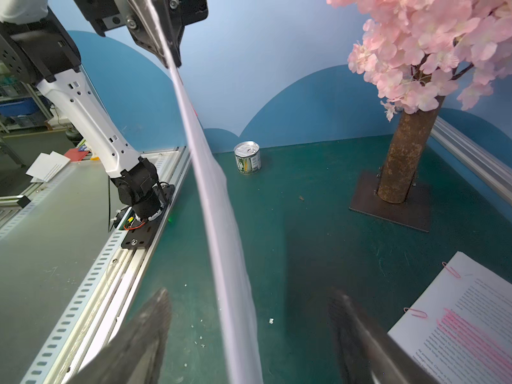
Q1. Order the small tin can and the pink-banded document by distance to the camera: which is closest? Reply in plain English.
A1. Looks like the pink-banded document.

Q2. Let's figure out how wide the small tin can is. I need it in m. Reply in plain English.
A2. I'd estimate 0.074 m.

